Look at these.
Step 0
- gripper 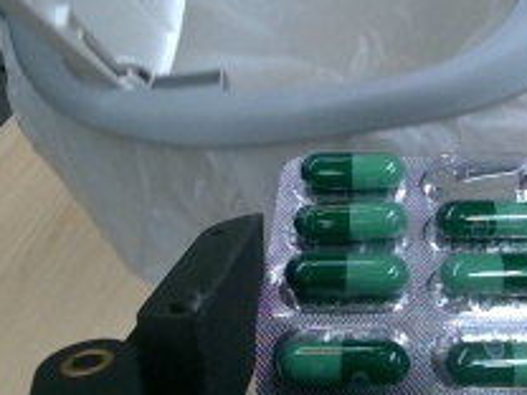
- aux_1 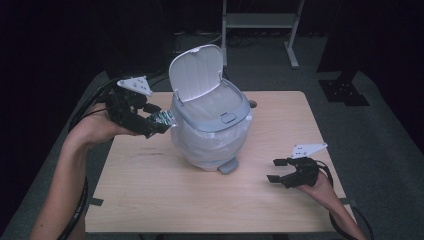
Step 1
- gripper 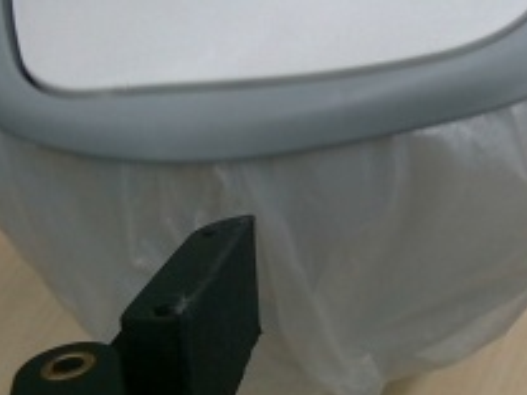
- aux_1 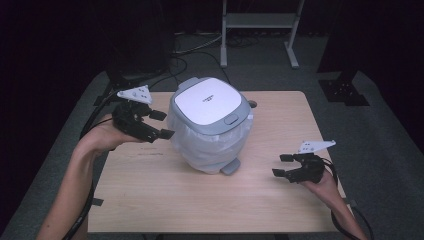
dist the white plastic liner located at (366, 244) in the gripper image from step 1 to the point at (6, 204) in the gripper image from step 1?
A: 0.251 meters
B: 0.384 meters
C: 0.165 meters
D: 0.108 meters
D

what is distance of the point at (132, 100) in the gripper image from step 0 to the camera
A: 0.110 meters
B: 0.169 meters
B

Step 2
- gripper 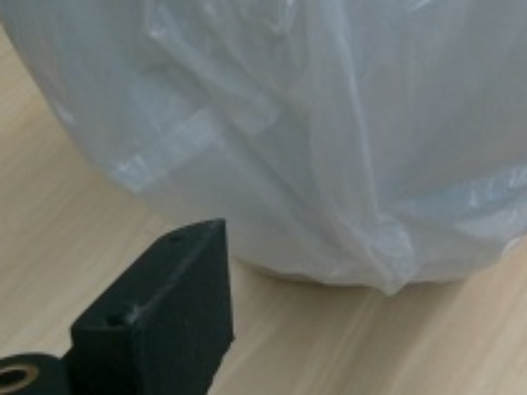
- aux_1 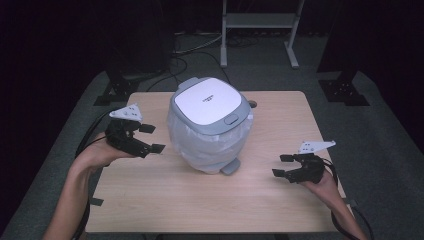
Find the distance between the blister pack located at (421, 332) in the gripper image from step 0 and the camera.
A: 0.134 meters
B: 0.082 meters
B

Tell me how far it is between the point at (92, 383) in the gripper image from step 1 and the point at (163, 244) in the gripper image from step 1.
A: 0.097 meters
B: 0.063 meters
A

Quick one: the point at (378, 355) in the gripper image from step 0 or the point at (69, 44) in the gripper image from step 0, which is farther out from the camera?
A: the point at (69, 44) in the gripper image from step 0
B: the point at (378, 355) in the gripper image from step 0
A

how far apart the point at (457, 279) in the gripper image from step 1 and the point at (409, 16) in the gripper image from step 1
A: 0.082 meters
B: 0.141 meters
A

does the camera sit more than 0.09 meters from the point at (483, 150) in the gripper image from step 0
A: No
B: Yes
B

